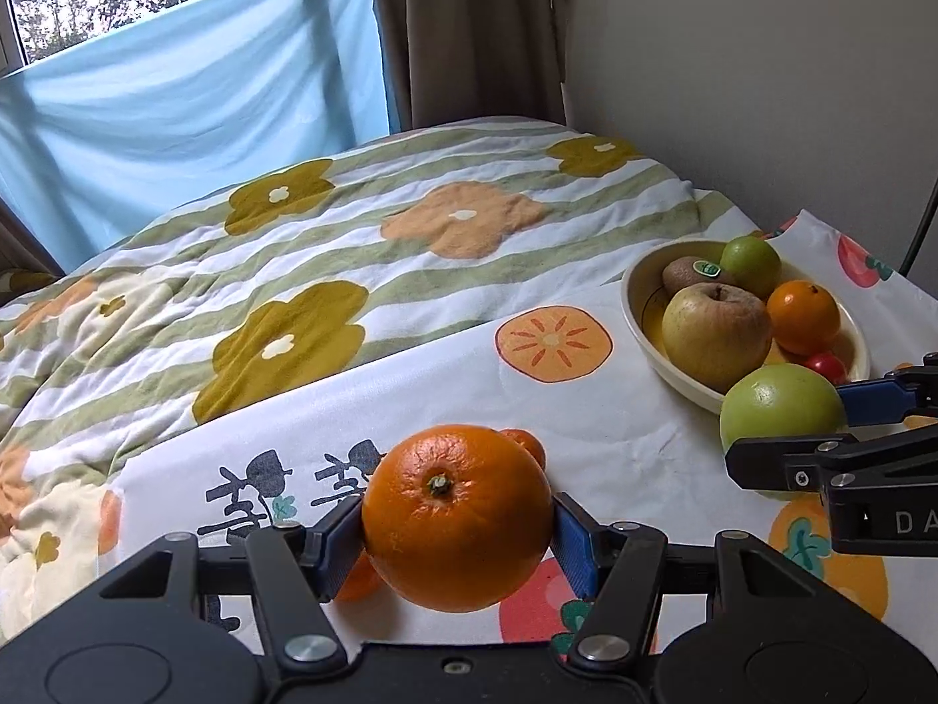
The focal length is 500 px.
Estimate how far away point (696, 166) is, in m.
1.03
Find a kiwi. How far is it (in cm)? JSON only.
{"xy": [686, 272], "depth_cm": 33.8}
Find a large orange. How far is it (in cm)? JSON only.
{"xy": [457, 506], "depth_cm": 12.4}
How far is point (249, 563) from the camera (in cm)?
8.8
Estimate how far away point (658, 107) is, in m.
1.03
